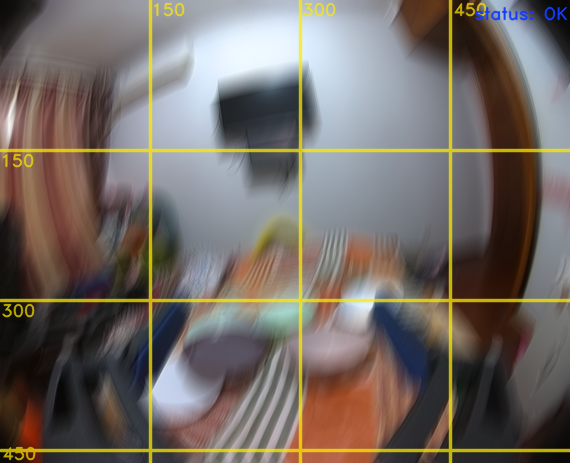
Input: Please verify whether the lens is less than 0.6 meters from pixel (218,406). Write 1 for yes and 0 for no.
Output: 1
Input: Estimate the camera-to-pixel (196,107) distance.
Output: I'd say 1.5 meters.
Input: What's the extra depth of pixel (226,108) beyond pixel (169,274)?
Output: Roughly 0.4 meters farther from the camera.
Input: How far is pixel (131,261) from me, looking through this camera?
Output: Estimated at 1.4 meters.
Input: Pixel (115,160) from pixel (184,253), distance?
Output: Estimated: 1.2 meters.
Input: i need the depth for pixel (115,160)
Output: It's roughly 1.7 meters from the lens.
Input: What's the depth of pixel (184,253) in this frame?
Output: It's 1.9 meters away.
